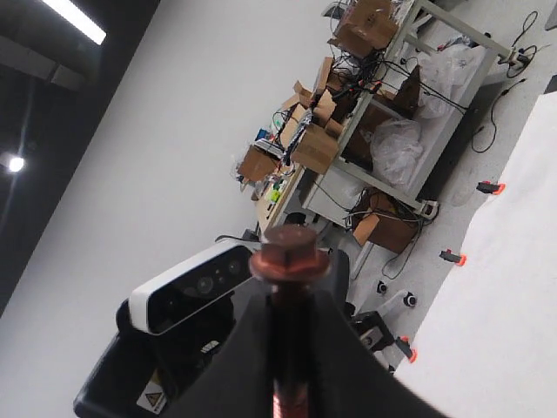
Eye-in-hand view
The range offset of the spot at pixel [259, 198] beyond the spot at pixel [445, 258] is 2.81 m.
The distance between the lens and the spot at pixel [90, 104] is 3.75 m.
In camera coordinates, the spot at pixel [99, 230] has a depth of 3.67 m.
